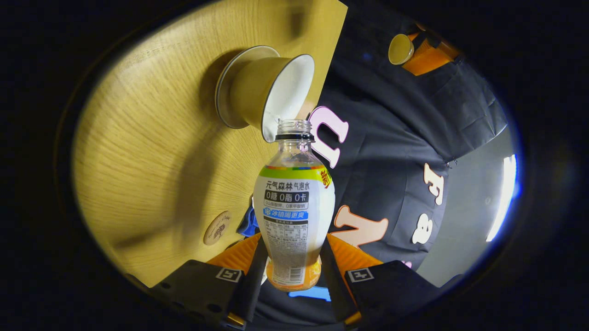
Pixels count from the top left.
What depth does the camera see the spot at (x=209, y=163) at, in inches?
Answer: 6 in
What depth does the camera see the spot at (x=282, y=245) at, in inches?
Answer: 4 in
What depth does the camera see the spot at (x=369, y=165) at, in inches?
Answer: 30 in
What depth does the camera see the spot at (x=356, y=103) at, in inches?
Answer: 33 in
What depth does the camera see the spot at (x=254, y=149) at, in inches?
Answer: 10 in
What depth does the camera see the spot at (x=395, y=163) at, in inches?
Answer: 31 in
